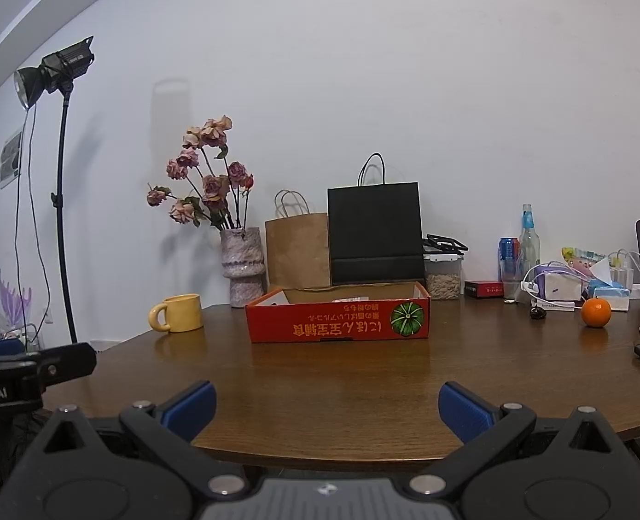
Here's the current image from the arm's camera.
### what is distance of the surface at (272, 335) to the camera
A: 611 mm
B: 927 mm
A

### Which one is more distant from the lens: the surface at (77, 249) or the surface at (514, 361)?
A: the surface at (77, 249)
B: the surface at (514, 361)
A

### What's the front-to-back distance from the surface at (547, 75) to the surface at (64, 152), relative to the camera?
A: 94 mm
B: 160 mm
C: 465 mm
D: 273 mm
C

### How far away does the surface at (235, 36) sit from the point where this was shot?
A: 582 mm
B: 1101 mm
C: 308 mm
B

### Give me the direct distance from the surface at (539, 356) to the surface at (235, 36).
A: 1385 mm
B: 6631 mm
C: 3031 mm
A

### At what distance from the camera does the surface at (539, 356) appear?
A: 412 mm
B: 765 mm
A

